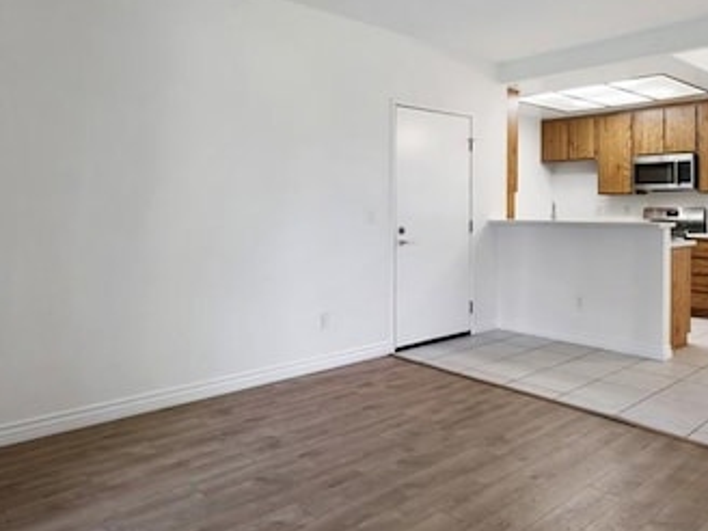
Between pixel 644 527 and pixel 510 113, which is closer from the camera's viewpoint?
pixel 644 527

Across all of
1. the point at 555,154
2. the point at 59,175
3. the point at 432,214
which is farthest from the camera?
the point at 555,154

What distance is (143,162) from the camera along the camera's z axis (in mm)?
3505

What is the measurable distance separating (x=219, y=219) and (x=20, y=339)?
45.9 inches

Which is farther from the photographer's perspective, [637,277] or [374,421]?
[637,277]

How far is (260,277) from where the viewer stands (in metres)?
3.99

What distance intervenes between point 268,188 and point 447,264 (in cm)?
186

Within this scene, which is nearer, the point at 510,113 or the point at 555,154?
the point at 510,113

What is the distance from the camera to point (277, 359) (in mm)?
4115

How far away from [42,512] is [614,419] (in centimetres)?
269

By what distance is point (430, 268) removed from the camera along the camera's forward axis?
16.1 feet

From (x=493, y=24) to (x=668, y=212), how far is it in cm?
361

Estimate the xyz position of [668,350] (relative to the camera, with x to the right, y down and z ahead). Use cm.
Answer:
(248, 68, 408)

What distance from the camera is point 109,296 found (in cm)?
349

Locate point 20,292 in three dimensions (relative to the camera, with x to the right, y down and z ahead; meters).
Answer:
(-1.61, 0.10, 3.25)

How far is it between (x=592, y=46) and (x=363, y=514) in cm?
394

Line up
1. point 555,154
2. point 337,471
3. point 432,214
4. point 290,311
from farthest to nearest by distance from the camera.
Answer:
point 555,154
point 432,214
point 290,311
point 337,471

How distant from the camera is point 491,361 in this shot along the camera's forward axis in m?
4.33

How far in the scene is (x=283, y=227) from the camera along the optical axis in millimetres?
4061

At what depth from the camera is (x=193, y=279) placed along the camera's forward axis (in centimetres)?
373

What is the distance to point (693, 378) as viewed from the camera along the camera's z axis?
3590 millimetres

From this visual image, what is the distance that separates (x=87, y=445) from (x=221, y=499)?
1.01 meters

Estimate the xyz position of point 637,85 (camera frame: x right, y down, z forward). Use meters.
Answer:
(2.86, -1.81, 4.99)
